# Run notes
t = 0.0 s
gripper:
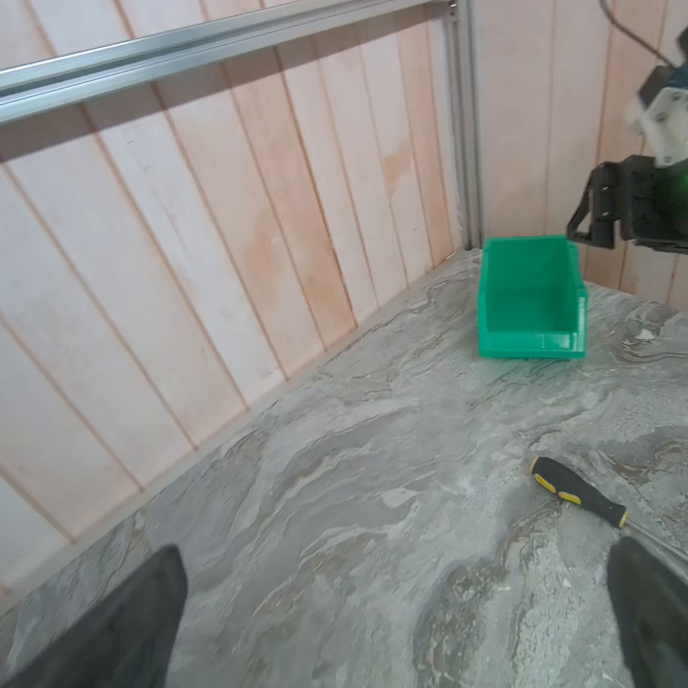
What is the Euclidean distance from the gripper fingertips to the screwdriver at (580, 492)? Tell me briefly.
That's about 0.341 m.
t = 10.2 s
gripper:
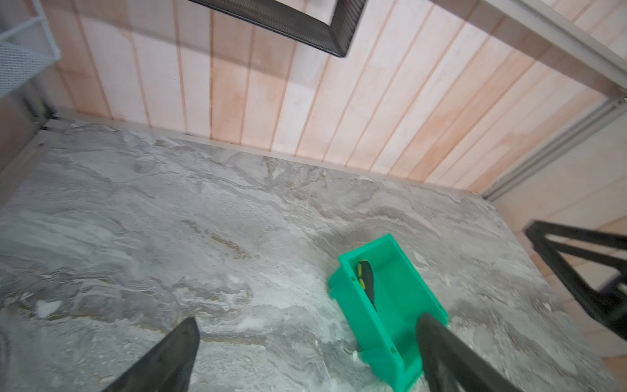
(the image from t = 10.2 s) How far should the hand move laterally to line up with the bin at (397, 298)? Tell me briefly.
It comes to 0.159 m right.
